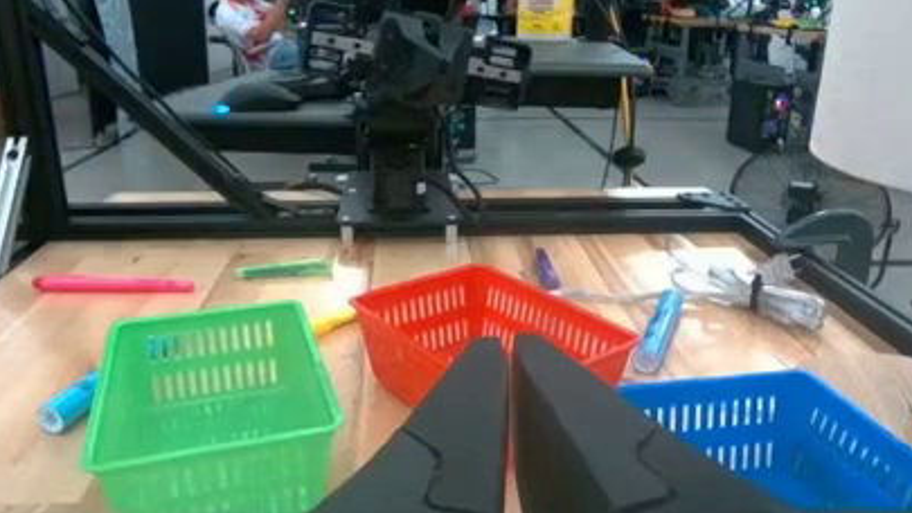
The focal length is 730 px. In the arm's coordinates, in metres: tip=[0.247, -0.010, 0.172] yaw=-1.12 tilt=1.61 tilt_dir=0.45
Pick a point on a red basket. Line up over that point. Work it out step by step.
Red basket: at (437, 311)
Spot straight below the gripper: below the picture
Error right in the picture ≈ -0.008 m
Error up in the picture ≈ 0.371 m
Picture right, in the arm's axes = (cos(yaw), sin(yaw)) = (cos(-1.12), sin(-1.12)) = (0.436, -0.900)
Picture up, in the arm's axes = (-sin(yaw), cos(yaw)) = (0.900, 0.436)
Move = error right × picture right + error up × picture up = -0.008 × (0.436, -0.900) + 0.371 × (0.900, 0.436) = (0.330, 0.169) m
Target = tip + move = (0.247, -0.010) + (0.330, 0.169) = (0.577, 0.159) m
Length of the move = √(0.330² + 0.169²) = 0.371 m
Lined up to begin with (within 0.02 m)? 0.371 ≥ 0.02, so no
